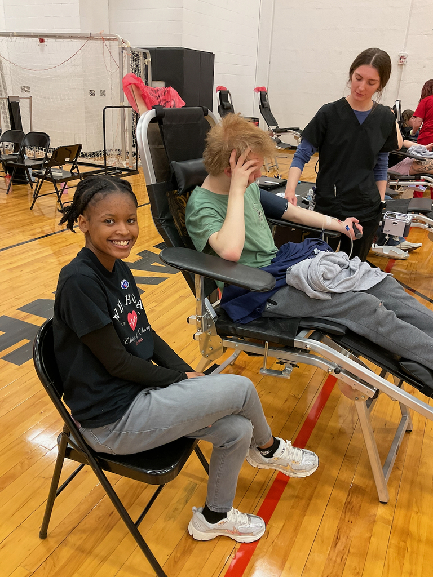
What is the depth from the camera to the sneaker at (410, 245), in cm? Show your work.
Edge pixels: (395, 246), (422, 244)
Actual size across the line of sight ~ 26.3 cm
Apparent size = sqrt((422 - 395)**2 + (246 - 244)**2) = 27 px
Focal length ~ 480 px
Depth = focal length * actual size / apparent size = 480 * 26.3 / 27 = 467.6 cm
